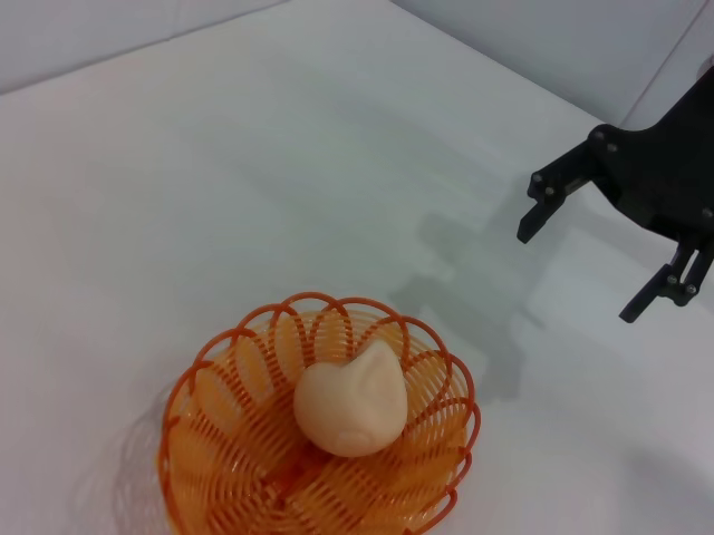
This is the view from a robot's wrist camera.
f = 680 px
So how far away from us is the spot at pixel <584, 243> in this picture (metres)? About 0.596 m
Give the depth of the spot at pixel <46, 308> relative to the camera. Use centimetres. About 36.5 cm
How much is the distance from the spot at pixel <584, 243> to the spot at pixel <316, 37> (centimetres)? About 34.5 cm
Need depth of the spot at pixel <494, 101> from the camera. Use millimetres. About 740 mm
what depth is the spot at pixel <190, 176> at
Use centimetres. About 48.2 cm
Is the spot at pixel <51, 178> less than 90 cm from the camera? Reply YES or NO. YES
